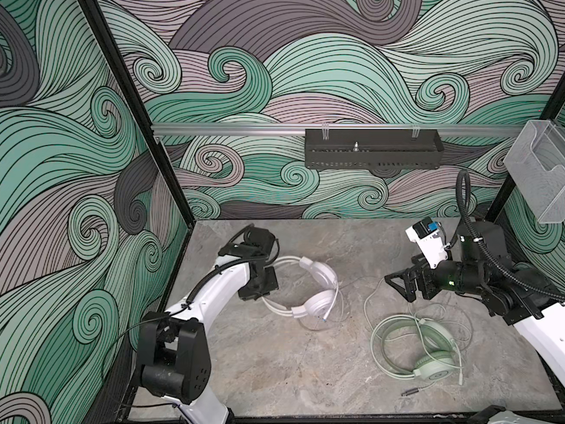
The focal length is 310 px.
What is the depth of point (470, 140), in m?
1.037
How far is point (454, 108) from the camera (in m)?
0.954
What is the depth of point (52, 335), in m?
0.651
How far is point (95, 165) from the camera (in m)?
0.777
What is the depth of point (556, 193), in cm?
78.9
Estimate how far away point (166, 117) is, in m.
0.969
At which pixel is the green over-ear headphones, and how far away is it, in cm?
(436, 364), 77.8 cm
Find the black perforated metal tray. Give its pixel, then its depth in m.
(353, 149), 0.930 m
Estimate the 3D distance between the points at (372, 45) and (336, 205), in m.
0.553
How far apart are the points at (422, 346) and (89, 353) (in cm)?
85.2
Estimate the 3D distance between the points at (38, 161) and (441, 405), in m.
1.058
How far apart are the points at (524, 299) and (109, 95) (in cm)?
104.6
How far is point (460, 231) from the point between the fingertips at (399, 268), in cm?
19.6
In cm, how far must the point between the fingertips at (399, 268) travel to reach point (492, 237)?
23.5
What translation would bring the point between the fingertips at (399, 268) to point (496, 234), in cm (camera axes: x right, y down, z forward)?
10.4, -6.8, -20.3
